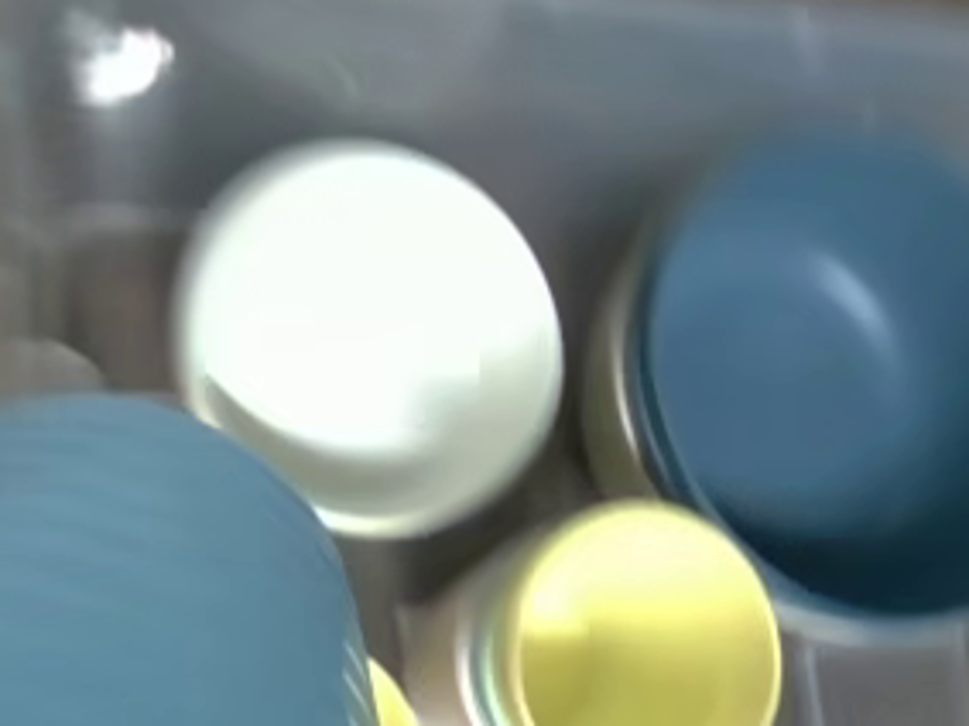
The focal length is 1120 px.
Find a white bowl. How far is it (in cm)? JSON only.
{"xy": [364, 340], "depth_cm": 37.3}
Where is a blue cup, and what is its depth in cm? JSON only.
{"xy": [861, 357], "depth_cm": 42.7}
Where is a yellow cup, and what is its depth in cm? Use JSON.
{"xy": [631, 638], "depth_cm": 34.8}
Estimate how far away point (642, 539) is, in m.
0.302
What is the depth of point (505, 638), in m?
0.281
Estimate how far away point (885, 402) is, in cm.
42.5
